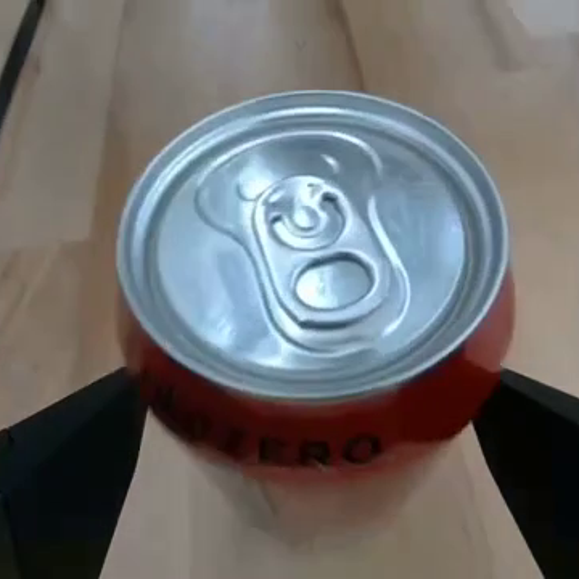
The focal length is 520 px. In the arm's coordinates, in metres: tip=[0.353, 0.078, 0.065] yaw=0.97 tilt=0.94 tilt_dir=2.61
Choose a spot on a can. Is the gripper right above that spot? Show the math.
Can: pixel (317, 279)
Going straight down, the gripper lands at: (313, 381)
Gap right in the picture ~ 0.001 m
Gap up in the picture ~ 0.000 m
Picture right, in the arm's axes = (cos(yaw), sin(yaw)) = (cos(0.97), sin(0.97)) = (0.565, 0.825)
Picture up, in the arm's axes = (-sin(yaw), cos(yaw)) = (-0.825, 0.565)
Move = gap right * picture right + gap up * picture up = 0.001 * (0.565, 0.825) + 0.000 * (-0.825, 0.565) = (0.001, 0.001) m
Goal = tip + move = (0.353, 0.078) + (0.001, 0.001) = (0.354, 0.079) m
Length of the move = sqrt(0.001**2 + 0.001**2) = 0.001 m
Lined up (within 0.02 m)? 0.001 < 0.02, so yes
